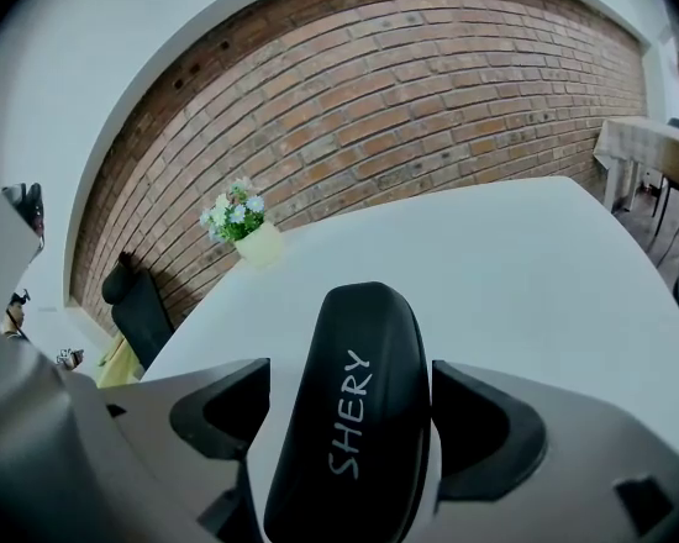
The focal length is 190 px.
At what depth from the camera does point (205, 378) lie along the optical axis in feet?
0.203

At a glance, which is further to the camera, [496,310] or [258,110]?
[258,110]

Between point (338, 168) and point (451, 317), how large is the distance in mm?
554

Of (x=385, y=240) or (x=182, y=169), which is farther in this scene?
(x=182, y=169)

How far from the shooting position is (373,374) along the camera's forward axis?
8.7 centimetres

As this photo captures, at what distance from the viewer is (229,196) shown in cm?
35.1

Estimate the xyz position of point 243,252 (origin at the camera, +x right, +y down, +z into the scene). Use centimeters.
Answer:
(-21.6, -4.4, 39.5)

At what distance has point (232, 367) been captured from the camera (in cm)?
7.7

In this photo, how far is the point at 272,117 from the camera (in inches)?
17.67

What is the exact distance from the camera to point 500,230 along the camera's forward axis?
17.8 centimetres

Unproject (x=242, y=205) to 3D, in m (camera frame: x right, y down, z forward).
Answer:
(-0.183, -0.125, 0.321)

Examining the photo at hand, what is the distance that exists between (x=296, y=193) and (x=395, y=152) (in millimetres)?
345

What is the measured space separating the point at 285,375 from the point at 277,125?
63.3 centimetres

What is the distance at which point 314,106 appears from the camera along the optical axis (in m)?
0.439

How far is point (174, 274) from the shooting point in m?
0.748

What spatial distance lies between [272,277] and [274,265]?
0.042m

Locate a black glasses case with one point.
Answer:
(351, 425)

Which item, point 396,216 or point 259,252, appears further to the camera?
point 259,252
